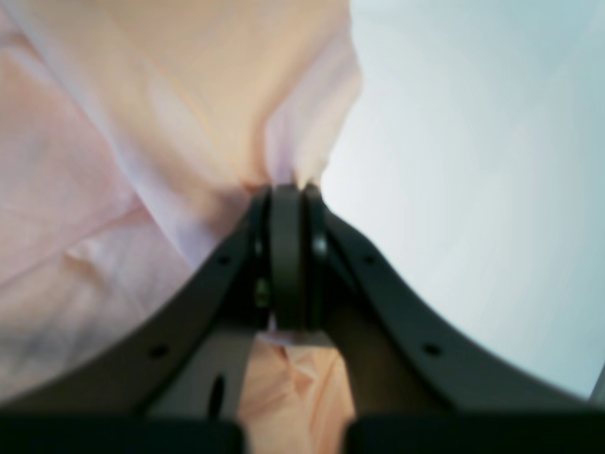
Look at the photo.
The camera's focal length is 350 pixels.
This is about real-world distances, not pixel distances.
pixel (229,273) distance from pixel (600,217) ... 292 mm
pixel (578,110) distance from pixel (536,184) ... 58 mm
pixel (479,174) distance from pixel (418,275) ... 75 mm
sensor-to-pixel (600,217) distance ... 253 mm
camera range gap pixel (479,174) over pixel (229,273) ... 143 mm
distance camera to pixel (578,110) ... 235 mm
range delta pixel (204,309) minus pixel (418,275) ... -156 mm
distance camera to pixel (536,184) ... 234 mm
